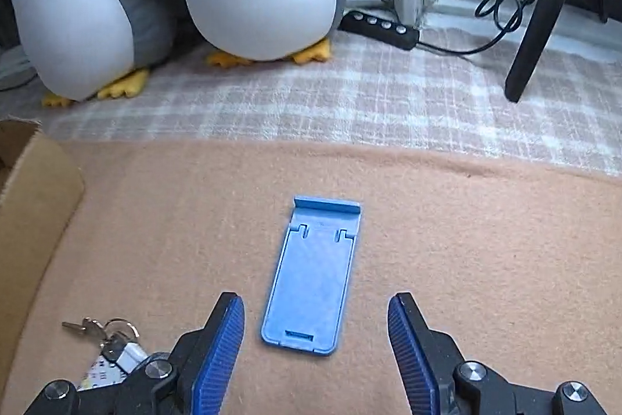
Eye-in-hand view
The flat blue plastic phone stand at (313, 275) has a width of 37mm.
